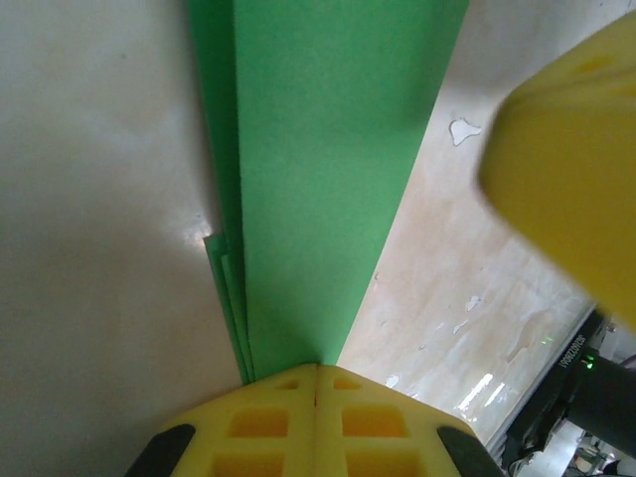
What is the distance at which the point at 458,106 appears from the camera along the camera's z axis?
0.098 meters

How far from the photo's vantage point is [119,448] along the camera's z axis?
6.5 centimetres

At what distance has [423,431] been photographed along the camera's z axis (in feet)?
0.204

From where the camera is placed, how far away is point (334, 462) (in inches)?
2.16

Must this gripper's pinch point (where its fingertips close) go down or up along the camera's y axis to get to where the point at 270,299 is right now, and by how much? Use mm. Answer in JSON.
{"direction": "up", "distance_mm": 24}

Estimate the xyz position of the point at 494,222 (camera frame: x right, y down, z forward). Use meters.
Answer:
(0.064, -0.007, 0.136)

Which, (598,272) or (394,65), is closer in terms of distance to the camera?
(598,272)

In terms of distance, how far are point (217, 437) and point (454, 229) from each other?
8.9 centimetres

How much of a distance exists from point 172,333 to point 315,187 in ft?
0.112

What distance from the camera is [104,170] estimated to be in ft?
0.162

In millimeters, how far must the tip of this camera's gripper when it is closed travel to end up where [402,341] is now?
38

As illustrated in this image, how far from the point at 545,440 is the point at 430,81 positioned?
13.72 inches

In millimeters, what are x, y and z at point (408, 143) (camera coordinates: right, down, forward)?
(20, -20, 80)

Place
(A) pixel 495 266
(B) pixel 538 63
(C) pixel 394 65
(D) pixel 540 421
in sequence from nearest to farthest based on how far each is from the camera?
(C) pixel 394 65, (B) pixel 538 63, (A) pixel 495 266, (D) pixel 540 421

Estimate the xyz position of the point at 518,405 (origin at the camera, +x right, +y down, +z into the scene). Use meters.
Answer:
(0.145, 0.115, 0.272)

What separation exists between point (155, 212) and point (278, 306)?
3.0 centimetres

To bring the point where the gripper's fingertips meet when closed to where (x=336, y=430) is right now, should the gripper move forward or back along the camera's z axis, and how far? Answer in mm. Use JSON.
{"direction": "back", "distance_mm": 31}

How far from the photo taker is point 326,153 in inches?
2.59

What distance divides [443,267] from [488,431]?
171 millimetres

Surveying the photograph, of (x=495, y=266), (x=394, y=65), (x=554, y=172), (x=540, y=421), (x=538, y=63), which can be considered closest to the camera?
(x=554, y=172)

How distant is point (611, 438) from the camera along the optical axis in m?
0.301

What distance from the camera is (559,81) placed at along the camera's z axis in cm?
5.1

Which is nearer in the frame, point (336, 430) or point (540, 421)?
point (336, 430)

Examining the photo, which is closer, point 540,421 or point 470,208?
point 470,208

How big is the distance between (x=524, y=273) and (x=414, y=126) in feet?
0.429

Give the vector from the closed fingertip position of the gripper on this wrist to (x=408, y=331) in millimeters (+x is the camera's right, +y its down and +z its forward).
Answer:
(29, -7, 27)

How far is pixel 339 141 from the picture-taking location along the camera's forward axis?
6.7cm
